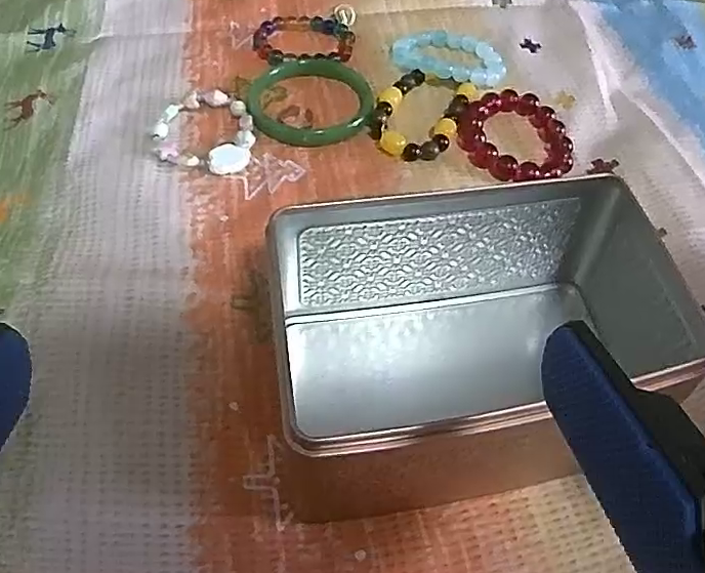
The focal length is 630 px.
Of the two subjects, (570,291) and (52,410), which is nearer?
(52,410)

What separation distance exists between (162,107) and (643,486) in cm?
33.0

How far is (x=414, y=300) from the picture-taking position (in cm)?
26.6

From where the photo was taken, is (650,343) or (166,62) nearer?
(650,343)

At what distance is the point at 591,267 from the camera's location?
0.25 metres

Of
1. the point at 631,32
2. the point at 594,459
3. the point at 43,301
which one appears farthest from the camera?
the point at 631,32

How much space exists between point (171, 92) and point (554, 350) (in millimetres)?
305

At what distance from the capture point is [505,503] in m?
0.22

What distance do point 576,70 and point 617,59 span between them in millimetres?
41

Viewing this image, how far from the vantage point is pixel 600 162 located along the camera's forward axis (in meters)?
0.34

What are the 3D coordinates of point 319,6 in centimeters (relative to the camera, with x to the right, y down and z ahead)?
(-2.2, -19.7, 41.4)

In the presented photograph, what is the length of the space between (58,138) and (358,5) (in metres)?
0.23

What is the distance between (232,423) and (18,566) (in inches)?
3.90

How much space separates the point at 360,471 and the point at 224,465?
2.66 inches

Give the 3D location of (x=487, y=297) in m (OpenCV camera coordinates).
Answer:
(0.059, 0.006, 0.272)

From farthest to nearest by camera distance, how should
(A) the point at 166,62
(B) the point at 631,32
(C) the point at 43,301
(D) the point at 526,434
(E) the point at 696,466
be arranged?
(B) the point at 631,32 > (A) the point at 166,62 > (C) the point at 43,301 > (D) the point at 526,434 > (E) the point at 696,466

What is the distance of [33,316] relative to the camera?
24.8 centimetres

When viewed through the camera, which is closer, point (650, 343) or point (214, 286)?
point (650, 343)

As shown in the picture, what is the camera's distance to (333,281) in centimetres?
24.6

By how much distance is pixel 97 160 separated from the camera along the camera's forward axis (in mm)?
311

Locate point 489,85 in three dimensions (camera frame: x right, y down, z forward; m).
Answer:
(0.087, -0.121, 0.370)

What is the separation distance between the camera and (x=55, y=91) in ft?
1.13

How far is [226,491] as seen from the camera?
219 mm
